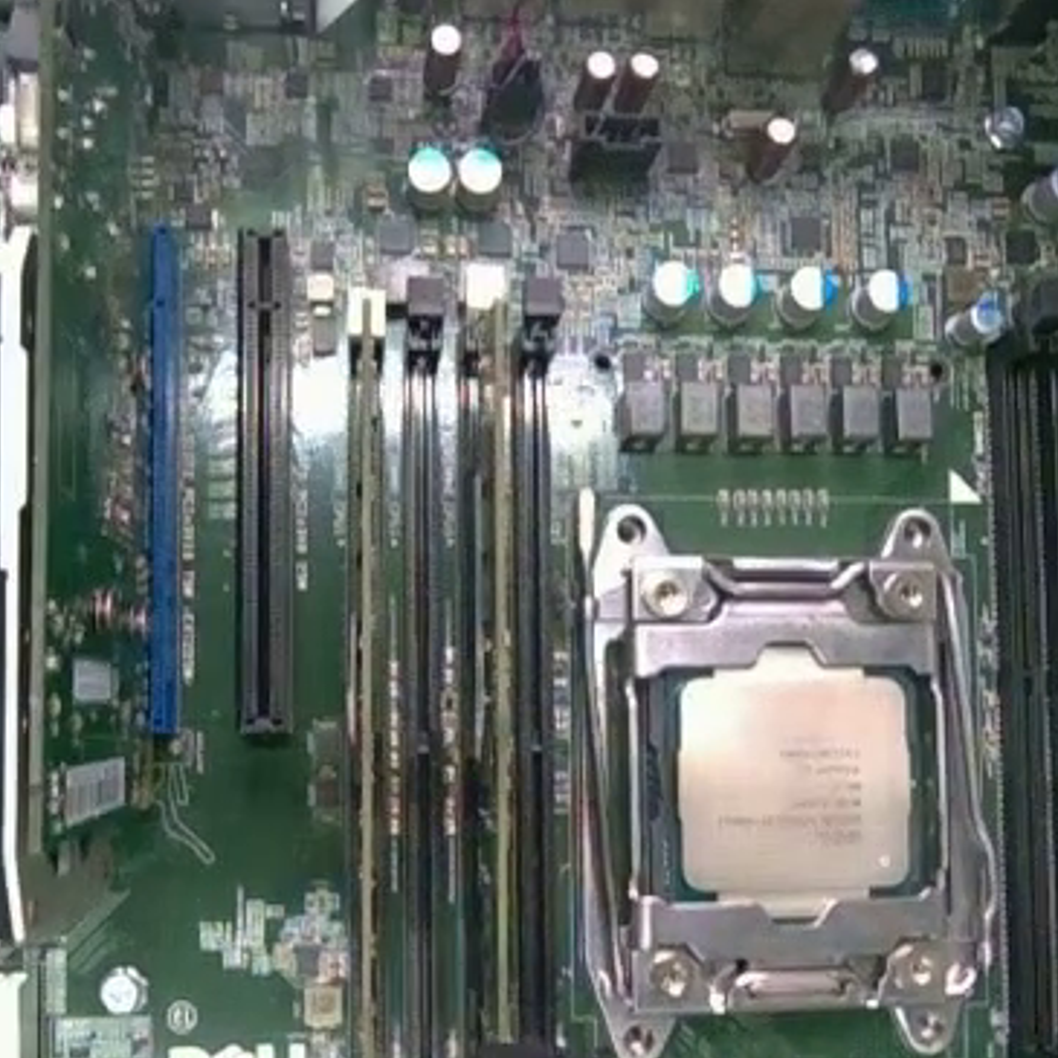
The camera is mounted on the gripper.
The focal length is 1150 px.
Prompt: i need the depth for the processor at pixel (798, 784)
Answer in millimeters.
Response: Maybe 209 mm.

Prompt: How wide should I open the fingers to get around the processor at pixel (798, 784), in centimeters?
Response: 4.4 cm wide.

